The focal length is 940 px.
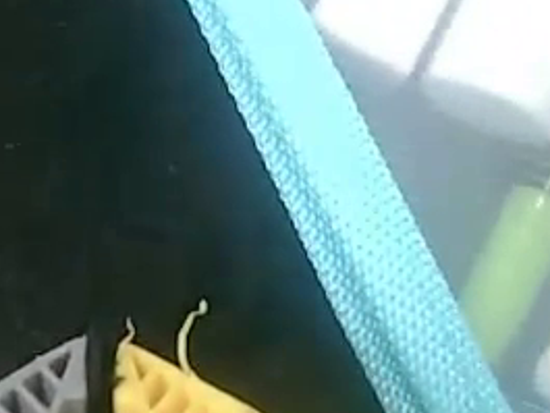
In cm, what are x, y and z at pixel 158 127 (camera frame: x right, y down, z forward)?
(-1.8, -1.2, 14.4)

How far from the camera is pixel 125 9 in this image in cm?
14.7

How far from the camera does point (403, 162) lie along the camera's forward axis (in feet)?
0.483

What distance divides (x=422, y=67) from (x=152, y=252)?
0.051 m

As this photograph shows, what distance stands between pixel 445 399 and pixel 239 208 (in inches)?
1.66

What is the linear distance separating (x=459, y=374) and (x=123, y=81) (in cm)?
6.6

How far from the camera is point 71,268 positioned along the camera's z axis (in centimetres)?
14.0

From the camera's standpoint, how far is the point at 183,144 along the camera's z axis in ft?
0.474

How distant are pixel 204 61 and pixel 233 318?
40mm

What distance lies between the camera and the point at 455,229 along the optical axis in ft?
0.480

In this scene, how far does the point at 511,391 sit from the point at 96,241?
6.6cm

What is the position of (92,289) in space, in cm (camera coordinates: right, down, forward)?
(-2.7, 1.2, 14.0)

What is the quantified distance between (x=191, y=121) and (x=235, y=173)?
0.035ft

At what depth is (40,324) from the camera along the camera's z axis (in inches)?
5.46

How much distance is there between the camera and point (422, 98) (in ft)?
0.488

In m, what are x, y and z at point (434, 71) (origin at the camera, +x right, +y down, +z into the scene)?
(0.025, -0.021, 0.150)

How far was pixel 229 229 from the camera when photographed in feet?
0.469

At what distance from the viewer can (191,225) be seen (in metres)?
0.143
